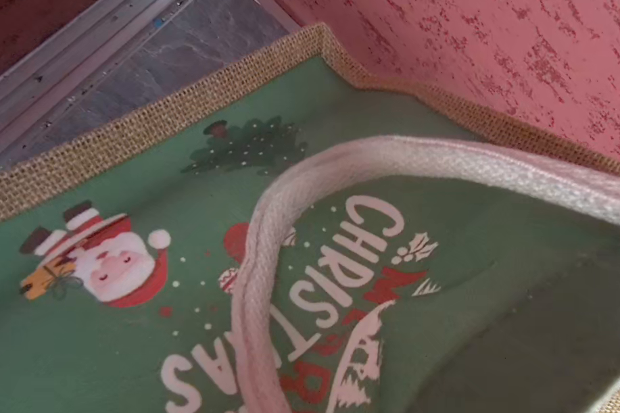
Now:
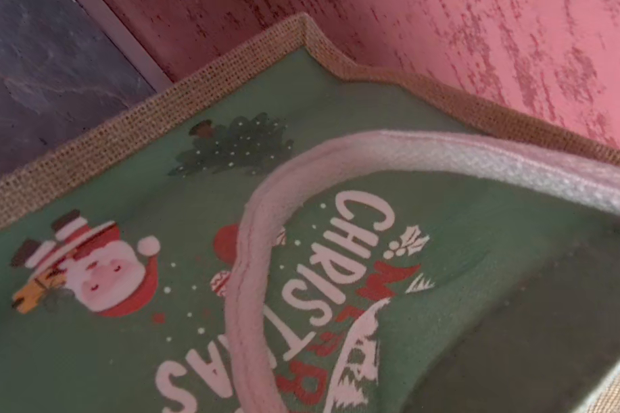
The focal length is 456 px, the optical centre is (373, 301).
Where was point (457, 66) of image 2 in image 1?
out of view
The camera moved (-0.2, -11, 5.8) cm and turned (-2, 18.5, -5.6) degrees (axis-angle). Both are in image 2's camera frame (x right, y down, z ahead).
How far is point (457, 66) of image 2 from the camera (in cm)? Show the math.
In image 1: out of view, so can't triangulate
Depth: about 34.6 cm
